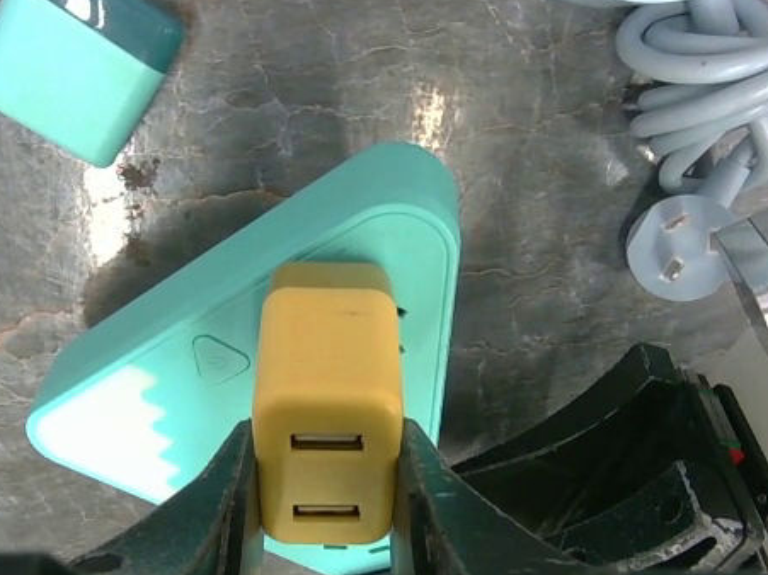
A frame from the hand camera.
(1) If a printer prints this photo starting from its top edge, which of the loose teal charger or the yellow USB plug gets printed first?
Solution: The loose teal charger
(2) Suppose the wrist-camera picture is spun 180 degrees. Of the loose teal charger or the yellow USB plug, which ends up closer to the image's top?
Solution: The yellow USB plug
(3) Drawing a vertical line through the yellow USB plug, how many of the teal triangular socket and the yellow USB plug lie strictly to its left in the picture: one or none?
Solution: One
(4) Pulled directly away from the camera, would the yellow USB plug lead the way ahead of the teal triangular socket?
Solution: No
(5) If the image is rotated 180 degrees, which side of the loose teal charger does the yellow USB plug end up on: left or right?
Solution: Left
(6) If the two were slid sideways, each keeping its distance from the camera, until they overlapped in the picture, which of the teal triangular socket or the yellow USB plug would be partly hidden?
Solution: The teal triangular socket
